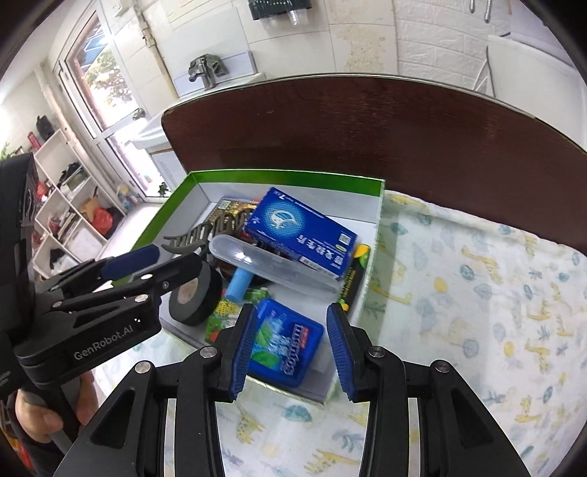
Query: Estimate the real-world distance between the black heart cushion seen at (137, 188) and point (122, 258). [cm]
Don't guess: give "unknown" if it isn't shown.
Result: unknown
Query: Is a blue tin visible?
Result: Yes
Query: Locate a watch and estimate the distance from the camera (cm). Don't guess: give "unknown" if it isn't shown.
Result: unknown
